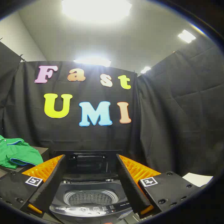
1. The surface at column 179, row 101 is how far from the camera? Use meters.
around 0.871 meters
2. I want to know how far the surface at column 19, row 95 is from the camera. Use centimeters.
around 77.0 centimeters
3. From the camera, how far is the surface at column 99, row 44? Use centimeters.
around 207.9 centimeters
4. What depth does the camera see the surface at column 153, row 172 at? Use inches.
around 3.6 inches
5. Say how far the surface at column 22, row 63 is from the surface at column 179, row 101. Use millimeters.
around 1983 millimeters
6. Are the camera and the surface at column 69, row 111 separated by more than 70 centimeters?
yes
